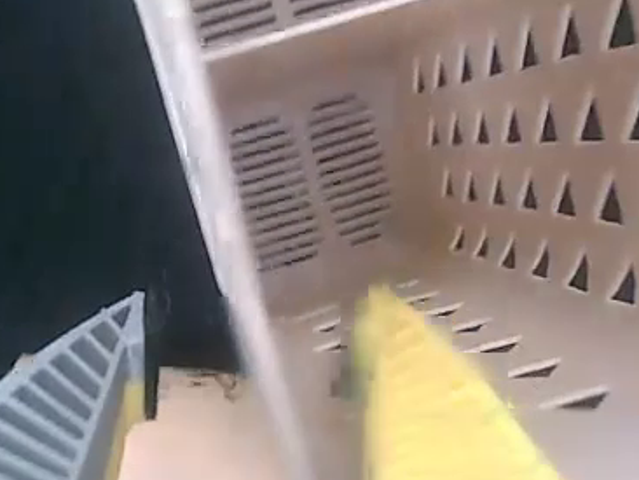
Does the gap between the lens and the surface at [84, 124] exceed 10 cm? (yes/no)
yes
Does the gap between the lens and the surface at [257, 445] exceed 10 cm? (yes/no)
yes
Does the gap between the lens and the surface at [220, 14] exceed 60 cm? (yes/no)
no
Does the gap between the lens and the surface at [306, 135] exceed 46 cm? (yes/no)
no
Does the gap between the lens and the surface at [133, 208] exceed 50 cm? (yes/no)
no
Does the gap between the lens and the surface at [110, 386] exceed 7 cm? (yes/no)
yes
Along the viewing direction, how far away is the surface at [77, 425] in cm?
9.9 cm
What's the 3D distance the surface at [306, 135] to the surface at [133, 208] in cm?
6.0 cm
